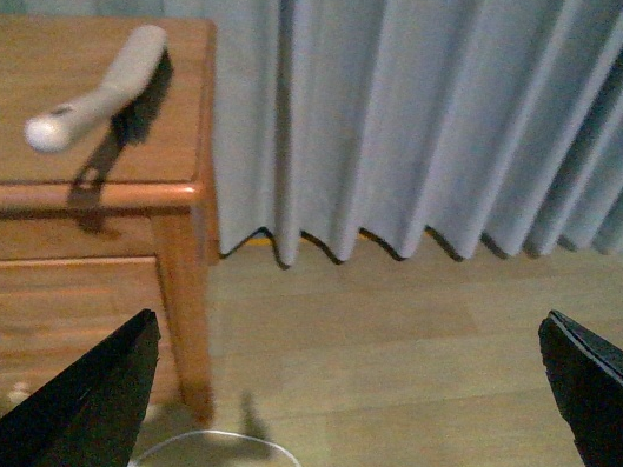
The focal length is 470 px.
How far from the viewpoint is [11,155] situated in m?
0.42

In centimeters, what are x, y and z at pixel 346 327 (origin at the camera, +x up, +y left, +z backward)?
(-19.4, -7.2, -97.1)

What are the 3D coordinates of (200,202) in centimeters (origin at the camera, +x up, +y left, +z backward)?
(2.9, 10.4, -43.8)

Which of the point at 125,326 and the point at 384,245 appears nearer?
the point at 125,326

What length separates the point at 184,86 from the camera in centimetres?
53.8

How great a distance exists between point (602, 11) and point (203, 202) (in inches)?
28.42

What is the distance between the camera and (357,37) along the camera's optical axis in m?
0.75

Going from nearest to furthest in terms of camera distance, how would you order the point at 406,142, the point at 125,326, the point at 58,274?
the point at 125,326 < the point at 58,274 < the point at 406,142

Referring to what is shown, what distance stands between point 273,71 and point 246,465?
25.20 inches

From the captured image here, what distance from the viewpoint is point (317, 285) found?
3.445 ft

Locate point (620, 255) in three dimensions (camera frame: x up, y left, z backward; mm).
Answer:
(-58, -798, -1210)

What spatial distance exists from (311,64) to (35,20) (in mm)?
404

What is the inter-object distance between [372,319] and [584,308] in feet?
1.64

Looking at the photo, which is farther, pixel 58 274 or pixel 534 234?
pixel 534 234

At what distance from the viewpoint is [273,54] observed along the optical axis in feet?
2.50

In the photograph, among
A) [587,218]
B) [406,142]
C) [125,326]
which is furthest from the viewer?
[587,218]

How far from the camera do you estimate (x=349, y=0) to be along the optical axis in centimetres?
71.2

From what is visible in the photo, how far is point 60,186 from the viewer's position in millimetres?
395

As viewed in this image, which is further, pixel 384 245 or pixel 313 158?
pixel 384 245

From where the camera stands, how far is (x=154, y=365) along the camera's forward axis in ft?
0.33

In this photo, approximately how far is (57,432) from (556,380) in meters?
0.09

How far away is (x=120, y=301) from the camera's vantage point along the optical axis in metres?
0.52

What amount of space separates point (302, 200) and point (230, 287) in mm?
246
